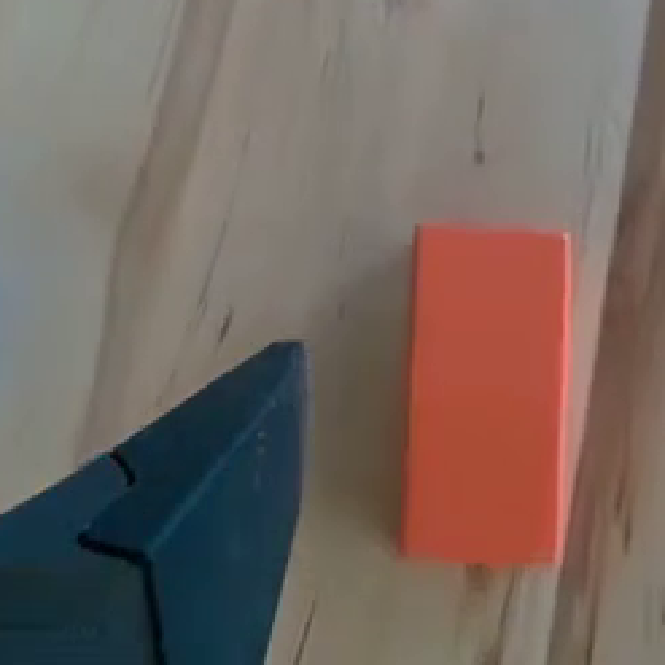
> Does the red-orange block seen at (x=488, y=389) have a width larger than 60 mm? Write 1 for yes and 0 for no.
0
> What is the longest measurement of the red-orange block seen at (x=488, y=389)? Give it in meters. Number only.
0.061
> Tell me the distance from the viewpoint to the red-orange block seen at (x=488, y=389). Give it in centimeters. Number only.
15.9
